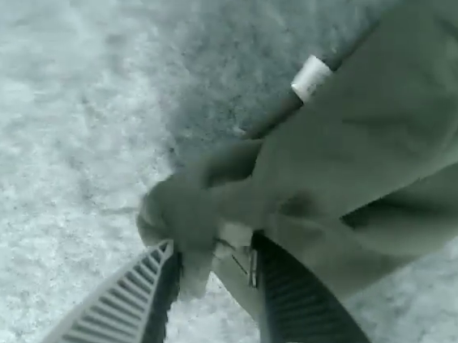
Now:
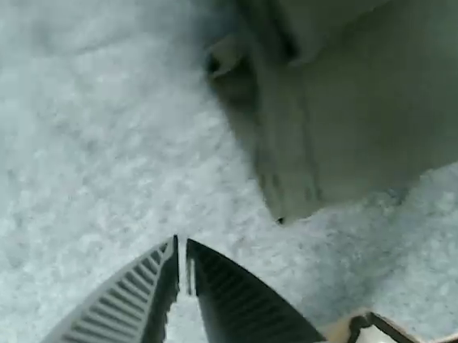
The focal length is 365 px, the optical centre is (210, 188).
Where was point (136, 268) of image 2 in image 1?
on the gripper
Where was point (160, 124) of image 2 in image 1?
hidden
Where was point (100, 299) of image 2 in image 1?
on the gripper
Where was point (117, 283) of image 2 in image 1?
on the gripper
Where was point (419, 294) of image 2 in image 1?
out of view
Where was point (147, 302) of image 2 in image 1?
on the gripper
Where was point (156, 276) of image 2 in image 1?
on the gripper
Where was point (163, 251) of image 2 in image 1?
on the gripper
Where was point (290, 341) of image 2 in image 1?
on the gripper
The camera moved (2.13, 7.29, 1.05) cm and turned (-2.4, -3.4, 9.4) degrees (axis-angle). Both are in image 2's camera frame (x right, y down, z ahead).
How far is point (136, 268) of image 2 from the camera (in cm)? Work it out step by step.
Same point in image 1: it moves with the camera, so can't triangulate
Depth ~ 11.1 cm
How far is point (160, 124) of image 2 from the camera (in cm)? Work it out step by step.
Same point in image 1: hidden, so can't triangulate
Depth ~ 18.3 cm
